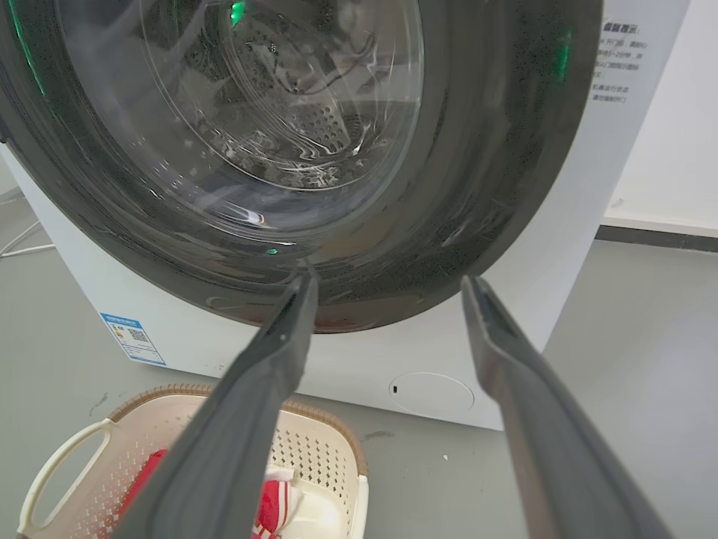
Is pixel (x=618, y=246) more in the foreground than pixel (x=688, y=504)? Yes or no?
No
Is pixel (x=336, y=443) more in the foreground than pixel (x=520, y=49)? Yes or no?
No
Is pixel (x=514, y=297) more in the foreground than pixel (x=134, y=283)? Yes or no?
Yes
How much distance separates the camera from pixel (x=473, y=494), in inches? No need to be exact. Digits only.
19
What's the as-the-crow-flies distance from pixel (x=514, y=297) to pixel (x=134, y=283), in inches? No need to be exact. Digits only.
19
What distance is there between pixel (x=520, y=49) and pixel (x=618, y=246), in inches? No need to be exact. Digits only.
34
distance pixel (x=688, y=504) and pixel (x=473, y=494)
Measure in inches. No need to be exact. Digits only.
11
